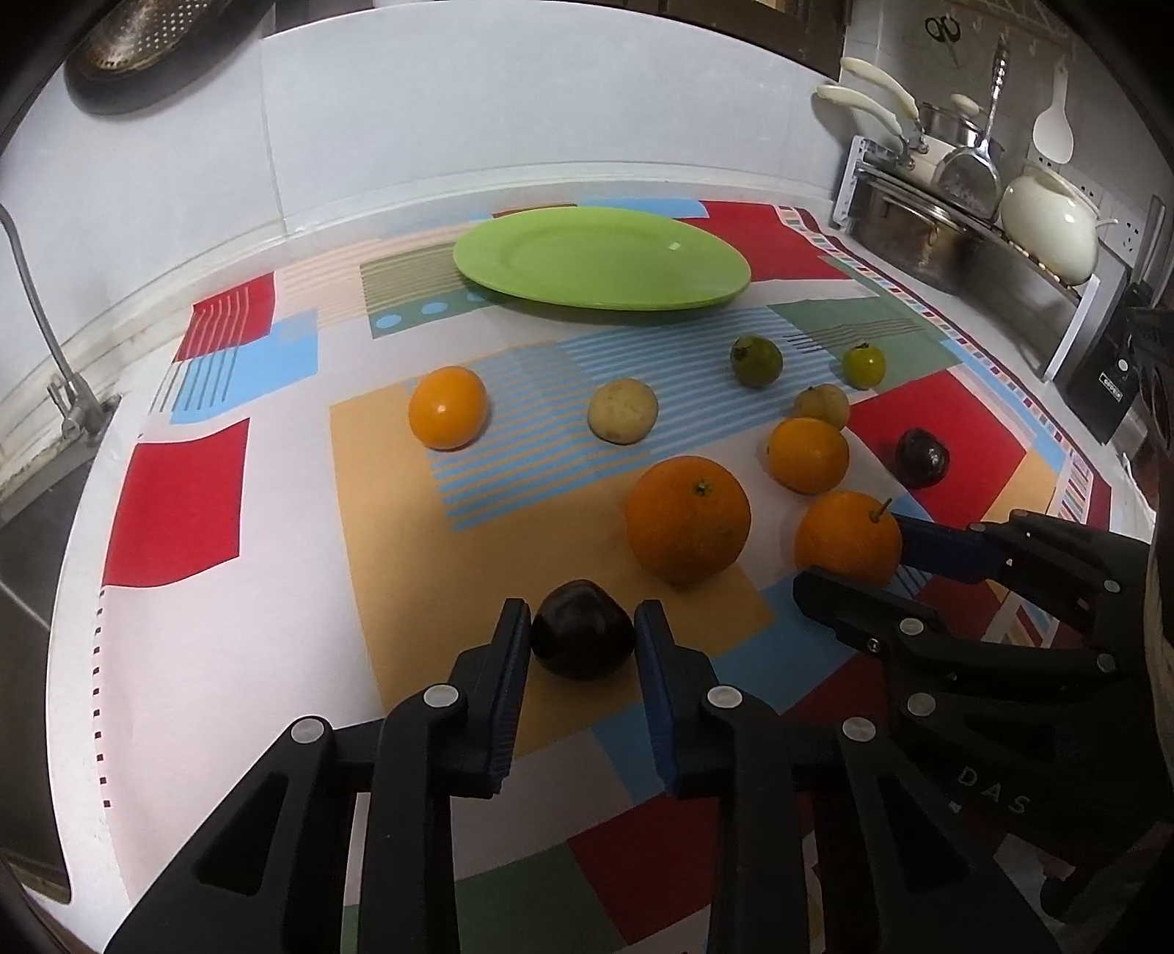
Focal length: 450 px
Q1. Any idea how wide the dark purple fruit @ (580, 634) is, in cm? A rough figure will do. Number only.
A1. 3

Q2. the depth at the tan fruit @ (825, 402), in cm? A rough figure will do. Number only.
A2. 19

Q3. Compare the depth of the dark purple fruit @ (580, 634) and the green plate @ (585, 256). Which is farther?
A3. green plate

